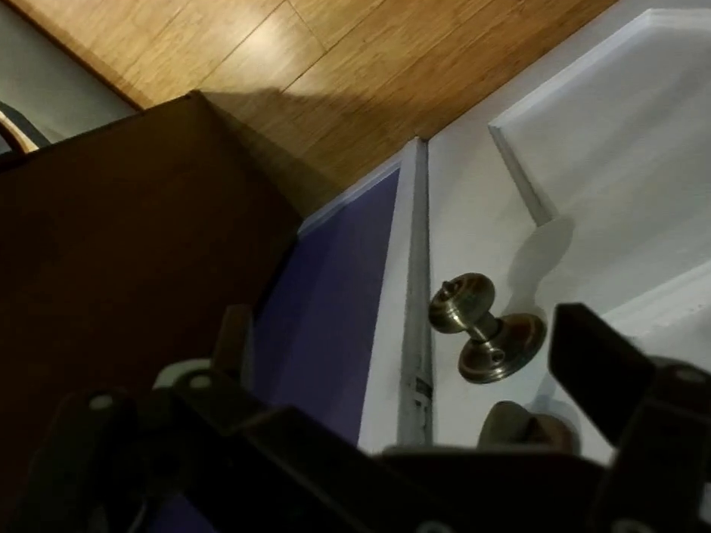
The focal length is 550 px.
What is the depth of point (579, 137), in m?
0.641
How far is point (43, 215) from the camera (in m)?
0.701
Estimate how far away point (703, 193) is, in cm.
38.7
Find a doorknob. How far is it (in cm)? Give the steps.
Location: (501, 348)
Edge pixels: (434, 295), (524, 365)
Apparent span = √((524 − 434)² + (365 − 295)²) = 114 px
Physical span ≈ 7.4 cm
Distance = focal length × physical span ÷ apparent span = 550 × 7.4 ÷ 114 = 35.7 cm
